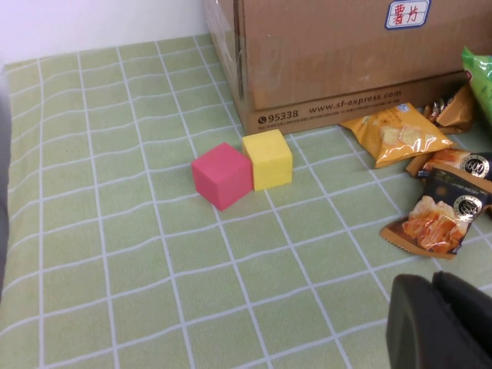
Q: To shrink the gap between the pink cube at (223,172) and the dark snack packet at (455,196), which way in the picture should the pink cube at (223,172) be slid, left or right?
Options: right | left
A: right
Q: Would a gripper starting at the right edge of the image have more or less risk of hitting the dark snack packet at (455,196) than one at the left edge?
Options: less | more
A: more
